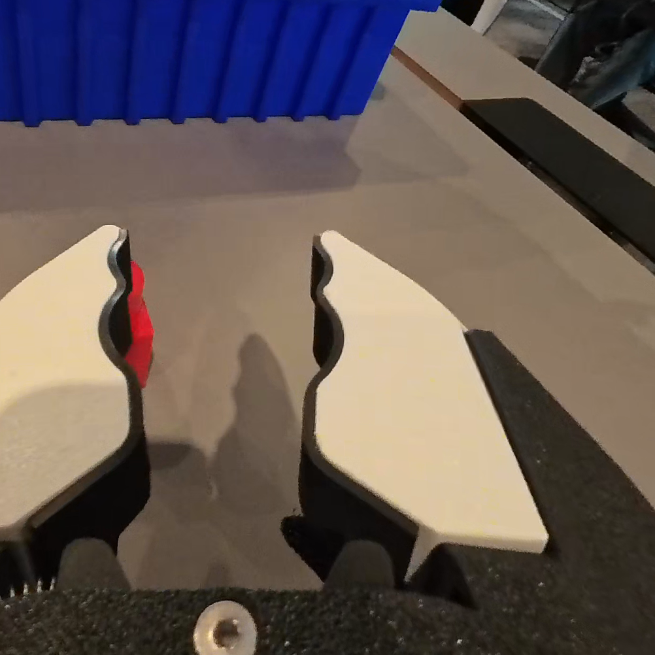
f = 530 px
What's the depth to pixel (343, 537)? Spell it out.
Seventy-nine millimetres
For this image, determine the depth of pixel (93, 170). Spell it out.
Two hundred eighty-one millimetres
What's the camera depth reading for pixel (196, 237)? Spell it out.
Two hundred seventy-six millimetres
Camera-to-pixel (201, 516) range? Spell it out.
One hundred ninety-one millimetres
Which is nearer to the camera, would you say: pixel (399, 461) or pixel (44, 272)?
Pixel (399, 461)
